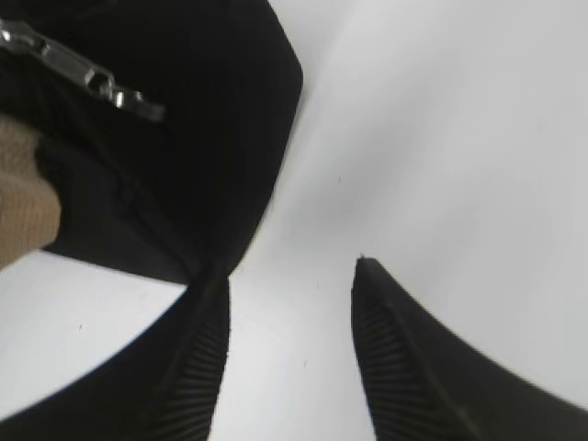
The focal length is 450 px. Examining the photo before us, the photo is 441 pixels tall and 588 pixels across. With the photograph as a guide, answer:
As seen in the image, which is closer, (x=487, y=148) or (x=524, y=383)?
(x=524, y=383)

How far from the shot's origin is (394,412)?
0.274 feet

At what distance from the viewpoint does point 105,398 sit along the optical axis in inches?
2.50

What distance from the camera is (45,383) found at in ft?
0.952

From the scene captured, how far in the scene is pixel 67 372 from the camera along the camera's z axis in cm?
29.1

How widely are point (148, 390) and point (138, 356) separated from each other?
0.011 meters

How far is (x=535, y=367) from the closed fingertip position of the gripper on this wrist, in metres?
0.221

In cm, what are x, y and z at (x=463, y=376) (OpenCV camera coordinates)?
(2.6, 2.7, 7.0)

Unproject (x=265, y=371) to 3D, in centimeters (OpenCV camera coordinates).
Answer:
(-1.9, 10.3, 27.8)

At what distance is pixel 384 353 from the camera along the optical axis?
0.090 meters

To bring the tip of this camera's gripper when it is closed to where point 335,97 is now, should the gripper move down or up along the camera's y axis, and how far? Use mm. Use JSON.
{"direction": "up", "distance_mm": 98}

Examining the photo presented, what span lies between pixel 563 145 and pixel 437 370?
0.921 ft

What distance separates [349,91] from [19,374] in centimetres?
28.5

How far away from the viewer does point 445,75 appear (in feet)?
1.016

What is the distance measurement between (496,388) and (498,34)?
308mm

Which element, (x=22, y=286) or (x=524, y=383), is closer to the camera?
(x=524, y=383)

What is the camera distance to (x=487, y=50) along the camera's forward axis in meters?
0.313

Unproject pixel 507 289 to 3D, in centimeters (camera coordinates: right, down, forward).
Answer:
(13.1, 5.3, 28.2)

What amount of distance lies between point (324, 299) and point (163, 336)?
21.3 centimetres

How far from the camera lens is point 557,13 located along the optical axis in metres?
0.318

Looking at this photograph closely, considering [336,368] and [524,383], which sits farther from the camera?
[336,368]

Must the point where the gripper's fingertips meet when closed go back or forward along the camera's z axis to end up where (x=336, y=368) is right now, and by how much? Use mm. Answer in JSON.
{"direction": "forward", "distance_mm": 155}

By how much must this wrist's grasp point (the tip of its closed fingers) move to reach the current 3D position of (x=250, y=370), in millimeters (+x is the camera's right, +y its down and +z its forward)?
(-27, 77, 158)

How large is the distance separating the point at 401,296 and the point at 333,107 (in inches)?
8.99

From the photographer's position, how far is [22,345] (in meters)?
0.295
